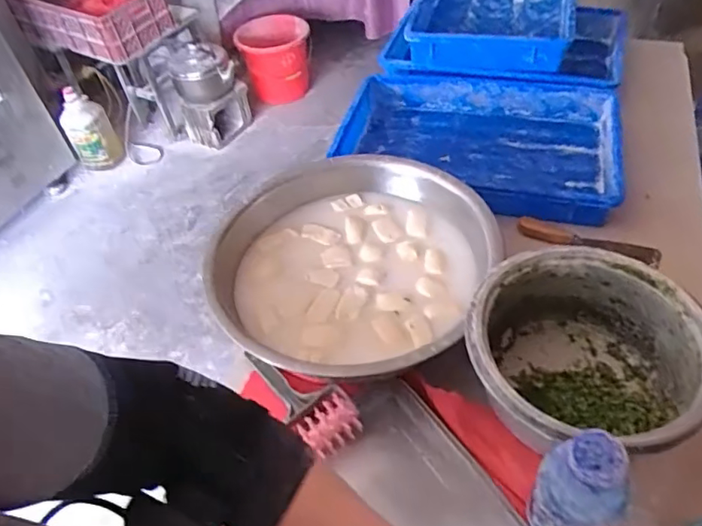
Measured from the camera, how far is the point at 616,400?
2.105 ft

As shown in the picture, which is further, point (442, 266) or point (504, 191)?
point (504, 191)

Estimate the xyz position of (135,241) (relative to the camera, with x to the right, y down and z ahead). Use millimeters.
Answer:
(-829, -82, 2161)

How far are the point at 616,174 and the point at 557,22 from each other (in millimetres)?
512

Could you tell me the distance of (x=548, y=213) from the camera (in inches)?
35.41

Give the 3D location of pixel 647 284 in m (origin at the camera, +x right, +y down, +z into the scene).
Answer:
(0.347, 0.025, 0.659)

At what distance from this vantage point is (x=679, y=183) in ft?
3.067

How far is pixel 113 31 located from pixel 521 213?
1.904 metres

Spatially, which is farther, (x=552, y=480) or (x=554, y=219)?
(x=554, y=219)

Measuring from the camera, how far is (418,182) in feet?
2.778

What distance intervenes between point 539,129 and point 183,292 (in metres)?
1.342

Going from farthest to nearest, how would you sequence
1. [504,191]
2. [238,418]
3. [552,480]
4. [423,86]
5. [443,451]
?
[423,86] > [504,191] > [443,451] > [552,480] > [238,418]

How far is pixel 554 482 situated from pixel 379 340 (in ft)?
0.943

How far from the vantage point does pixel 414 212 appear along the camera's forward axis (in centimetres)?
86.4

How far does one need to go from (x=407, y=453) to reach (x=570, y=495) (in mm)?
250

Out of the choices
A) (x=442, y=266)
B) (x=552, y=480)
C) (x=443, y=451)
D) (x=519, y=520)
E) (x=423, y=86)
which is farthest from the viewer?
(x=423, y=86)

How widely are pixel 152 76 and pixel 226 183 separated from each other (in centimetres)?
72.3

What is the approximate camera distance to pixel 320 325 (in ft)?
2.375

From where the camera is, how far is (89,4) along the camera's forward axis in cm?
238.7

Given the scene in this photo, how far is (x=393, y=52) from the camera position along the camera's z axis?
4.046 feet

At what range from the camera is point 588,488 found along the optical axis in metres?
0.437

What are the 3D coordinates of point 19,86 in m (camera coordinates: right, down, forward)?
(-1.272, -0.681, 2.163)

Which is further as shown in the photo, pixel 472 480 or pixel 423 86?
pixel 423 86
